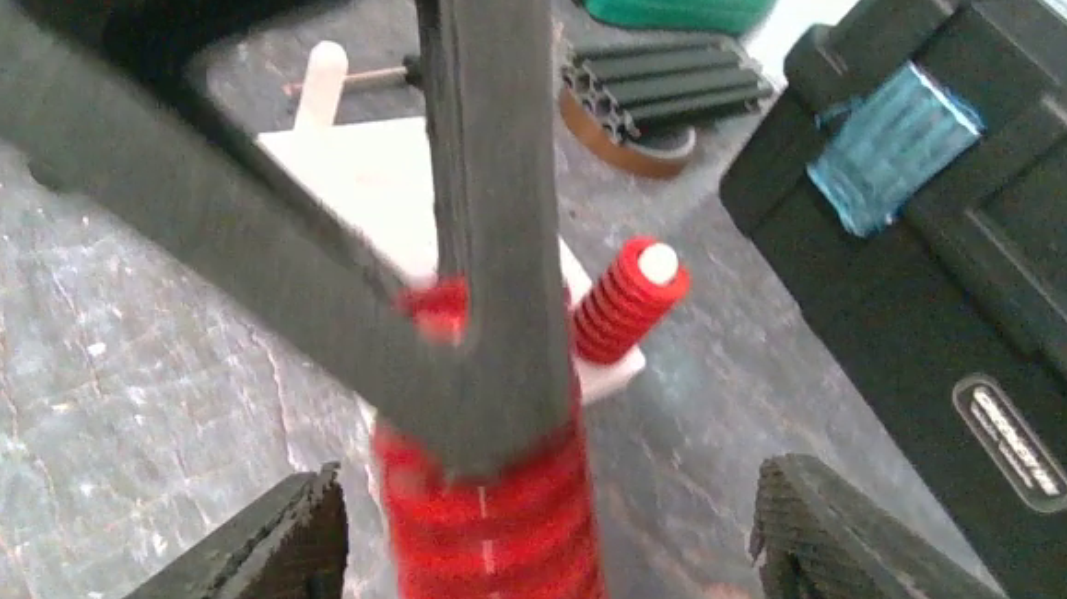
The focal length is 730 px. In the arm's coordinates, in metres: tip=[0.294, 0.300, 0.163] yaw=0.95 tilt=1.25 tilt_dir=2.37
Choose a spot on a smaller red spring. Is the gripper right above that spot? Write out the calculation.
Smaller red spring: at (623, 299)
Spot straight below the gripper: (528, 521)
Error right in the image ≈ 0.080 m
Error up in the image ≈ 0.139 m
Image right, in the arm's axes = (cos(yaw), sin(yaw)) = (cos(0.95), sin(0.95)) = (0.582, 0.813)
Image up, in the arm's axes = (-sin(yaw), cos(yaw)) = (-0.813, 0.582)
Move = error right · image right + error up · image up = 0.080 · (0.582, 0.813) + 0.139 · (-0.813, 0.582) = (-0.066, 0.146) m
New position = tip + move = (0.294, 0.300) + (-0.066, 0.146) = (0.228, 0.446) m
Distance to move = √((-0.066)² + 0.146²) = 0.160 m
Lined up (within 0.02 m)? 0.160 ≥ 0.02, so no
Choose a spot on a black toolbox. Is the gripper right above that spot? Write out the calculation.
Black toolbox: at (973, 295)
Spot straight below the gripper: (528, 521)
Error right in the image ≈ 0.236 m
Error up in the image ≈ 0.168 m
Image right, in the arm's axes = (cos(yaw), sin(yaw)) = (cos(0.95), sin(0.95)) = (0.582, 0.813)
Image up, in the arm's axes = (-sin(yaw), cos(yaw)) = (-0.813, 0.582)
Move = error right · image right + error up · image up = 0.236 · (0.582, 0.813) + 0.168 · (-0.813, 0.582) = (0.001, 0.290) m
New position = tip + move = (0.294, 0.300) + (0.001, 0.290) = (0.295, 0.590) m
Distance to move = √(0.001² + 0.290²) = 0.290 m
Lined up (within 0.02 m)? 0.290 ≥ 0.02, so no
